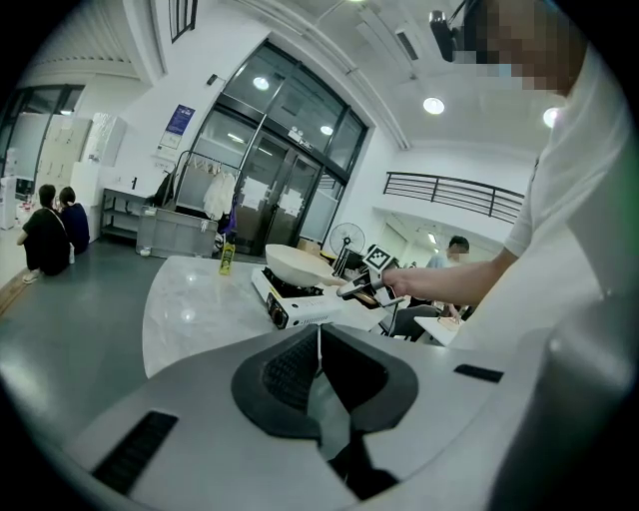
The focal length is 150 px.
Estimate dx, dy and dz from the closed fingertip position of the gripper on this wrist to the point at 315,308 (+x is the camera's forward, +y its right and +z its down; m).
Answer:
(0.398, -0.021, 0.140)

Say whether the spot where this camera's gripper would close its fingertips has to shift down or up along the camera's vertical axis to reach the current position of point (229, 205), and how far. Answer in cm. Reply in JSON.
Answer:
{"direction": "up", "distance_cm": 79.6}

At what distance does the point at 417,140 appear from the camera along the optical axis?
3536 millimetres

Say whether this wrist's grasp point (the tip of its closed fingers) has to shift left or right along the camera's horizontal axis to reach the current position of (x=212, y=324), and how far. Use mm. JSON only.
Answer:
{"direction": "left", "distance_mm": 305}

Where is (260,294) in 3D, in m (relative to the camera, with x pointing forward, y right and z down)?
(0.595, -0.244, 0.174)

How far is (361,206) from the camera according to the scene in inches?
165.54

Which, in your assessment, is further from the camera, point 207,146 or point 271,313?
point 207,146

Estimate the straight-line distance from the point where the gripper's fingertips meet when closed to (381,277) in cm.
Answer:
30.5

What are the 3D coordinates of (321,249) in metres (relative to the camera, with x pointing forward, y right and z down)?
(4.259, 0.093, -0.125)

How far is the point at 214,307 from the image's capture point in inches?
16.21

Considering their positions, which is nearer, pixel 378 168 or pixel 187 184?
pixel 187 184

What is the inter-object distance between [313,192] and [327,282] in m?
3.31

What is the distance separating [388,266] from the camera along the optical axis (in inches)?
15.29

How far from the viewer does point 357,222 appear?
432.9 centimetres

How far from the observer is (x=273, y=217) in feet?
10.09

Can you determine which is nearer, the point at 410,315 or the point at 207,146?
the point at 410,315

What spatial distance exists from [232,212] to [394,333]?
2.79 m

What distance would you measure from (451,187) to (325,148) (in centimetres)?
339.8

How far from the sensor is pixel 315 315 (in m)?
0.50

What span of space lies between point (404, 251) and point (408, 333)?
603.3 centimetres

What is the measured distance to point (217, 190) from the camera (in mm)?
2039

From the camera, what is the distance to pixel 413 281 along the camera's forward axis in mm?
348

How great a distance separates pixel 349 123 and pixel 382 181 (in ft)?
6.64

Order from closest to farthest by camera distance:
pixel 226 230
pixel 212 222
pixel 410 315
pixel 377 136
pixel 410 315, pixel 212 222, pixel 226 230, pixel 377 136

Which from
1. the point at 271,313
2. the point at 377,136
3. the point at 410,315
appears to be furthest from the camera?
the point at 377,136

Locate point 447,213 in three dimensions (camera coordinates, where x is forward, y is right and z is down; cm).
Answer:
(302.8, 321.4, -100.7)

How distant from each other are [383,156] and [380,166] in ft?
1.18
